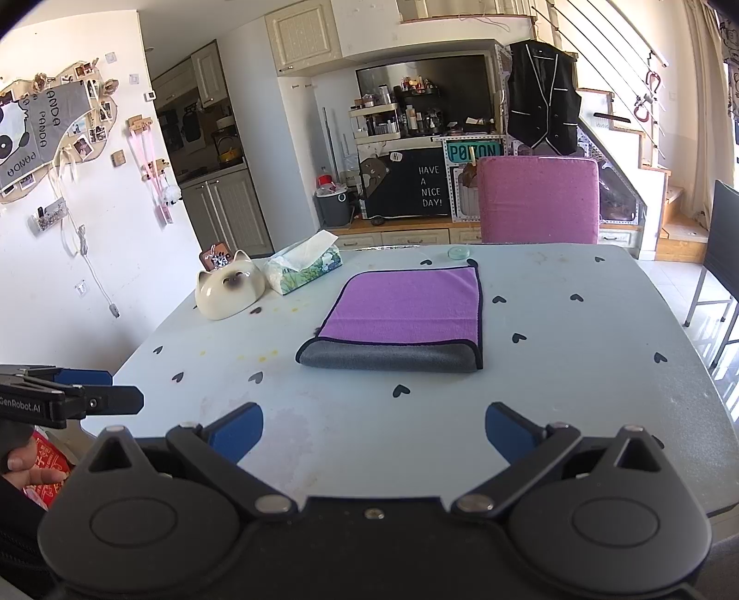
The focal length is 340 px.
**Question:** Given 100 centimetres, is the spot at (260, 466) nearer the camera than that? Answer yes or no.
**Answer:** Yes.

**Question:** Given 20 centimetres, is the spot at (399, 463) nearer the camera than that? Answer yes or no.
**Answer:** No.

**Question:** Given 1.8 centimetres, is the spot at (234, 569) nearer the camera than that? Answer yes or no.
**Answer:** No.

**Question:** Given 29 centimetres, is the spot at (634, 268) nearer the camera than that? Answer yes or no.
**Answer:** No.

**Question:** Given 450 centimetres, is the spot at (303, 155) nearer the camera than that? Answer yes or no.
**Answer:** Yes.

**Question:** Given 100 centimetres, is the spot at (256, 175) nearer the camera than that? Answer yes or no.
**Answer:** No.

